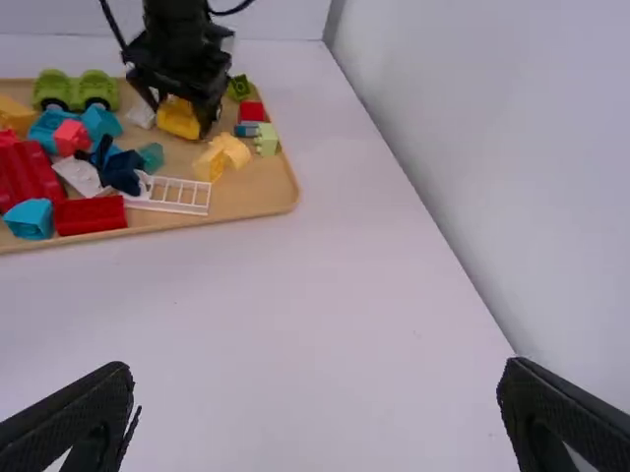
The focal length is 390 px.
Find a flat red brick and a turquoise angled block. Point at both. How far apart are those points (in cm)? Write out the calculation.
Flat red brick: at (92, 215), depth ~ 38.9 cm
Turquoise angled block: at (30, 219), depth ~ 36.1 cm
Offset across the image ~ 4.3 cm
Depth offset = 38.9 - 36.1 = 2.8 cm
Straight-line distance = sqrt(offset across the image**2 + depth offset**2) = sqrt(4.3**2 + 2.8**2) = 5.1 cm
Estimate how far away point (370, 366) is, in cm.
39.3
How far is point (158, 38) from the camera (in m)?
0.38
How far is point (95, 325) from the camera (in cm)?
35.5
